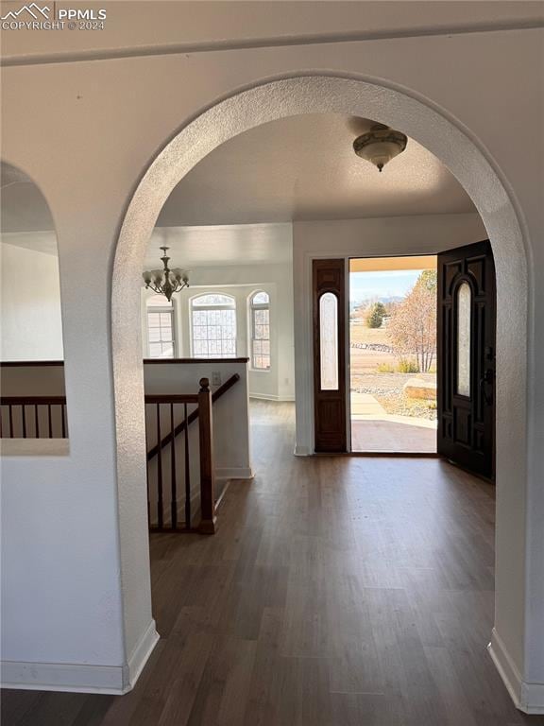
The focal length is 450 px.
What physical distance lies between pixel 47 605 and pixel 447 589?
6.26ft

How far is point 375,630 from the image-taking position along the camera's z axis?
2064 mm

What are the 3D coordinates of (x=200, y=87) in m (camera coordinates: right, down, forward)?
(-0.25, -0.97, 1.59)

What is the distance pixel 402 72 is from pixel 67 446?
1.82 meters

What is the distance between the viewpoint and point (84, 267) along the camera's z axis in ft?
5.39

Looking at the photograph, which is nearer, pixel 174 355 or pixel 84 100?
pixel 84 100

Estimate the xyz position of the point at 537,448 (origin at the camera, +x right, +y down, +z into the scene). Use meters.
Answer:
(0.92, 0.30, 1.56)

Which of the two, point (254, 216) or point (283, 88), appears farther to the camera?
point (254, 216)

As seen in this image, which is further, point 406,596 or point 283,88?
point 406,596

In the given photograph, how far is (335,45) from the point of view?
1.54m

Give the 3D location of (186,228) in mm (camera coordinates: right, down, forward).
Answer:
(-951, -1497, 5035)

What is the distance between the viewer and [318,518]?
330cm

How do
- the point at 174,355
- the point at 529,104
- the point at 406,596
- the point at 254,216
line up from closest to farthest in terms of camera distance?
1. the point at 529,104
2. the point at 406,596
3. the point at 254,216
4. the point at 174,355

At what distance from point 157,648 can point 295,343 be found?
3.34 metres

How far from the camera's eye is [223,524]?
10.6ft

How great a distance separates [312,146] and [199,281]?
6.15 meters

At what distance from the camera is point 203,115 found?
5.32ft

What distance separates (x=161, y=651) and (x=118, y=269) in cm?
161

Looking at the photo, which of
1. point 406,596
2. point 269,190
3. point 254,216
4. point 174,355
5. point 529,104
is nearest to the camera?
point 529,104

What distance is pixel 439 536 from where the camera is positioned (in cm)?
297

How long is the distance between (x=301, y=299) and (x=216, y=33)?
3.36 meters

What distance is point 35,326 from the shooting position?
19.3 feet

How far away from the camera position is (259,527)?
318cm
